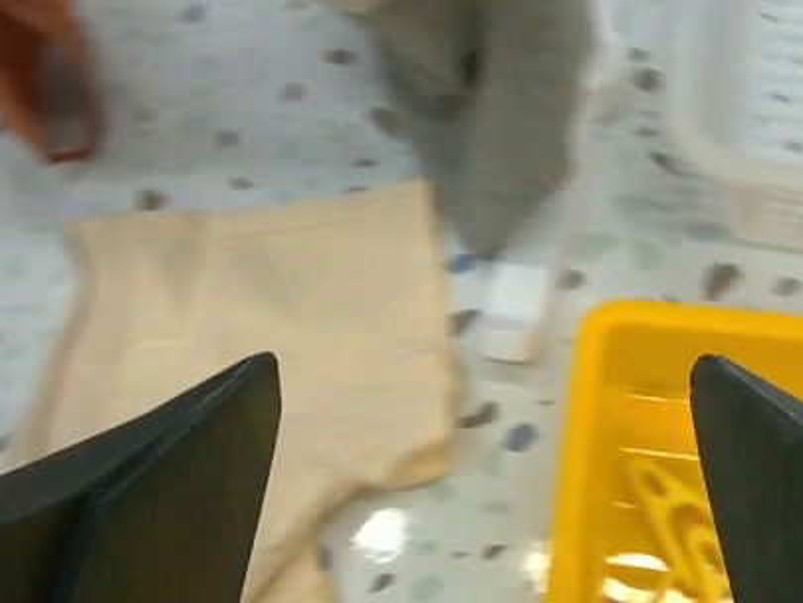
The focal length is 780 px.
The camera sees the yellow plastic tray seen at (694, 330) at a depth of 32 centimeters.
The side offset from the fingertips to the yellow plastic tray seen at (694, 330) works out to 8 centimeters to the right.
